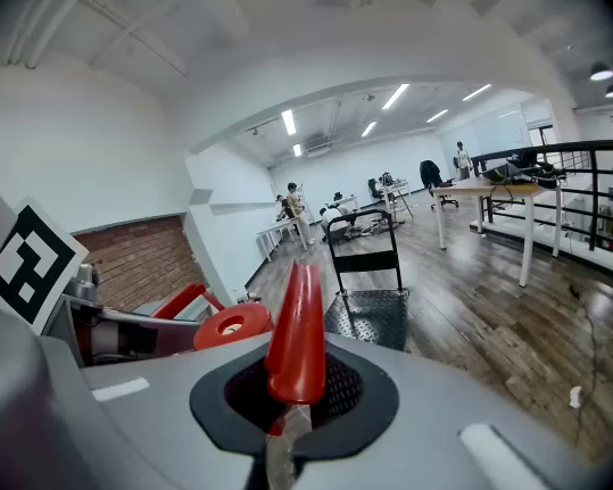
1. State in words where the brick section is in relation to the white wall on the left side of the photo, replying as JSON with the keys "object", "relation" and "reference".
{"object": "brick section", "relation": "under", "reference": "white wall"}
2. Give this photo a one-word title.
Workspace
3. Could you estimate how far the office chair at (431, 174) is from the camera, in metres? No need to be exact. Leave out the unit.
3.1
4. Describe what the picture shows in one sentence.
A wide-angle view from a gripper shows a red cone-shaped object up close, with a bright room beyond it containing a platform cart, white-legged tables, chairs and a few people on a wood-look floor.
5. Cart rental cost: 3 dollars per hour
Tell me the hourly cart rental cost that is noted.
3 dollars per hour
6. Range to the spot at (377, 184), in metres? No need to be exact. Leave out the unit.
6.3
